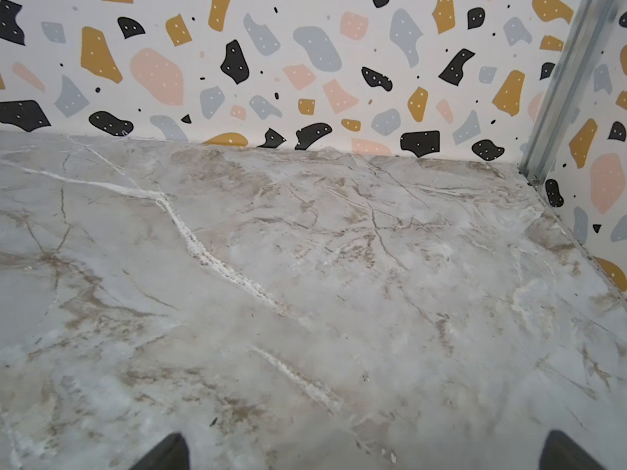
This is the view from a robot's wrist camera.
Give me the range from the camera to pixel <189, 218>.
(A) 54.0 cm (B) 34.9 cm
B

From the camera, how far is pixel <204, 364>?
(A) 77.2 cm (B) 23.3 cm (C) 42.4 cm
B

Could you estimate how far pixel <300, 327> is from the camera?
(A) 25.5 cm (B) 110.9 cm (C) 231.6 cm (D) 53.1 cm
A

